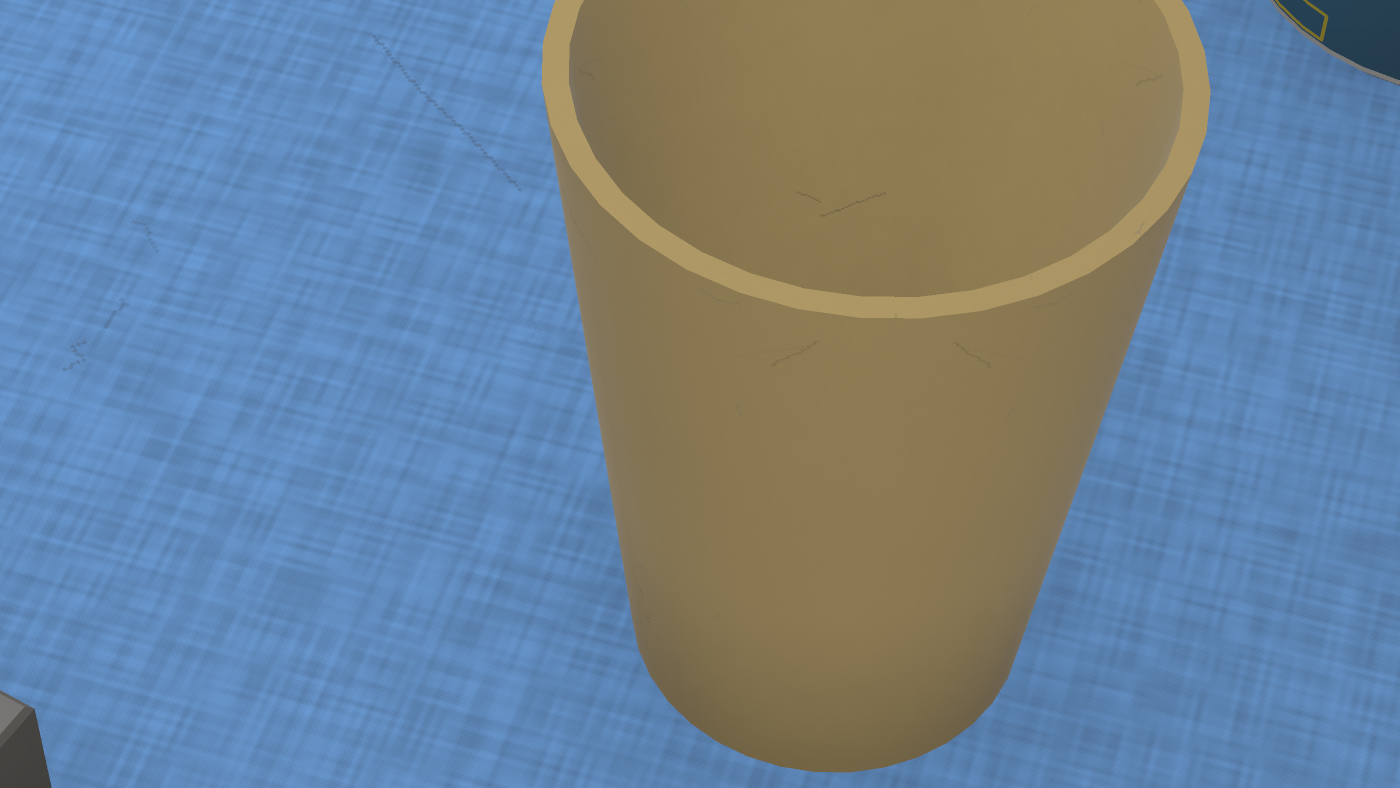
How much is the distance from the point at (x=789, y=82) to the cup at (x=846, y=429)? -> 6.5 centimetres
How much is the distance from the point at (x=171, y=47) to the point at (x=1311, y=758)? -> 20.5 centimetres
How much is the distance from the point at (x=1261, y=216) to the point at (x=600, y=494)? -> 11.1 centimetres
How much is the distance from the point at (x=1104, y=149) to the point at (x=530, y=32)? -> 14.5 centimetres
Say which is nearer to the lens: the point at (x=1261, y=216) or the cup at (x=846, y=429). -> the cup at (x=846, y=429)
